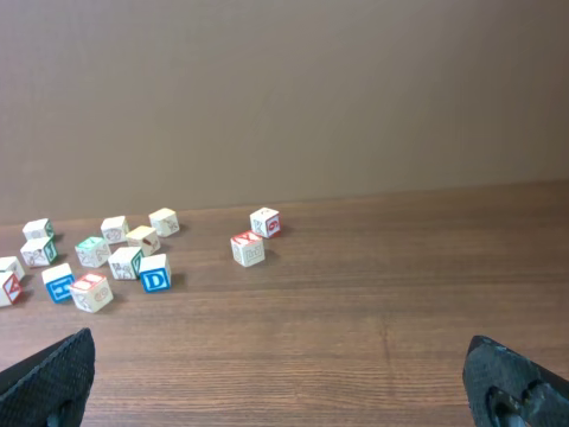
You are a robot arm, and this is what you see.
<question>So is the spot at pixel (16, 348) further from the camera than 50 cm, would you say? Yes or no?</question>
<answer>no</answer>
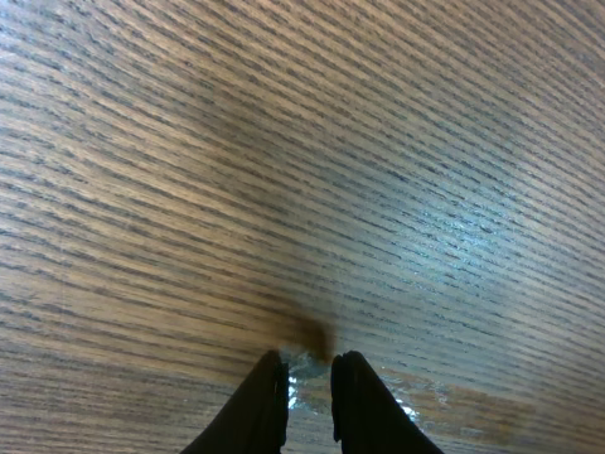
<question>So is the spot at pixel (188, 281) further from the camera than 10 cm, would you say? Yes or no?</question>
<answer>no</answer>
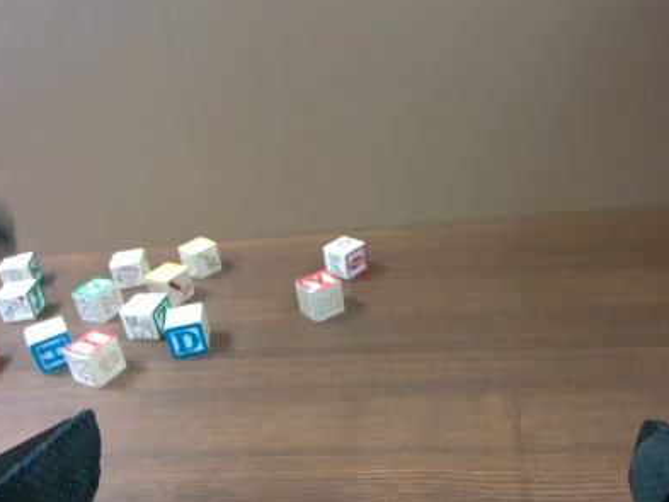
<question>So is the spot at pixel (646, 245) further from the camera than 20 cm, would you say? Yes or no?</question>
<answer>yes</answer>
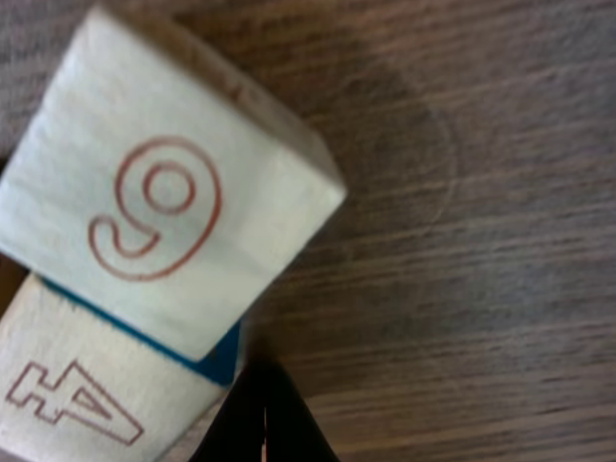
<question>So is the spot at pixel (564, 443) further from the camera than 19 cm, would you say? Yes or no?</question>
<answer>no</answer>
